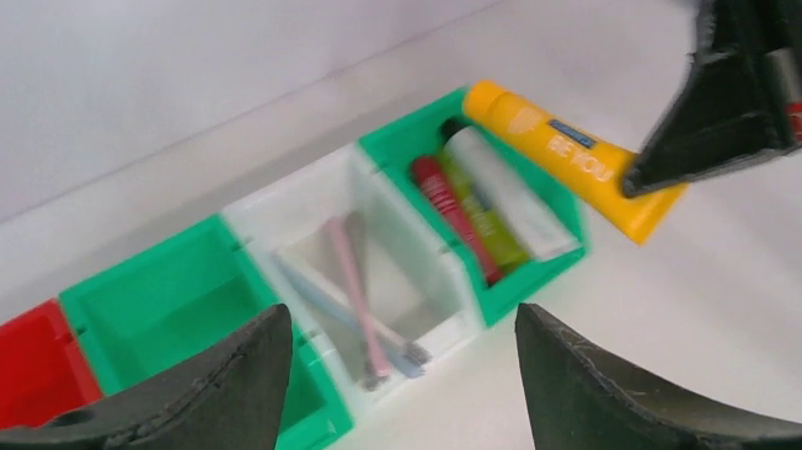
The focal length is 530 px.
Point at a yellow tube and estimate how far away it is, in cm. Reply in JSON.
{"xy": [582, 160], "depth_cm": 32.1}
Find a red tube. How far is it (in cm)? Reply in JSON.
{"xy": [431, 178], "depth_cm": 47.8}
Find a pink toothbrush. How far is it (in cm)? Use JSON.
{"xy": [336, 230], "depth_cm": 46.3}
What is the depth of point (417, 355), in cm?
35.6
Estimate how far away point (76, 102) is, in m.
0.430
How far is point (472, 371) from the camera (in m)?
0.425
